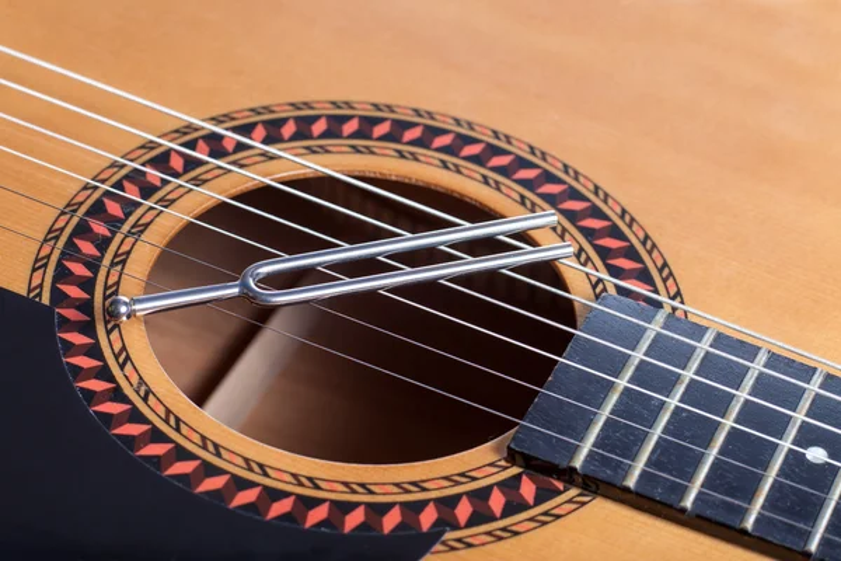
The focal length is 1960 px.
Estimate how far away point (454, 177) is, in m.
0.528
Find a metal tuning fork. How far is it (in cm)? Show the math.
Position in the image: (353, 253)
Edge pixels: (105, 312), (568, 244)
Size in the image = √((568 − 105)² + (312 − 244)²) = 468 px
True size ≈ 11.6 cm
Distance = focal length × true size / size in the image = 1960 × 11.6 / 468 = 48.6 cm
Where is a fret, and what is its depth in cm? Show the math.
Position in the image: (760, 456)
Edge pixels: (751, 532), (777, 355)
Size in the image = √((777 − 751)² + (532 − 355)²) = 179 px
True size ≈ 4.2 cm
Distance = focal length × true size / size in the image = 1960 × 4.2 / 179 = 46.0 cm
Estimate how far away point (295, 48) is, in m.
0.560
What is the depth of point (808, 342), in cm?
49.3
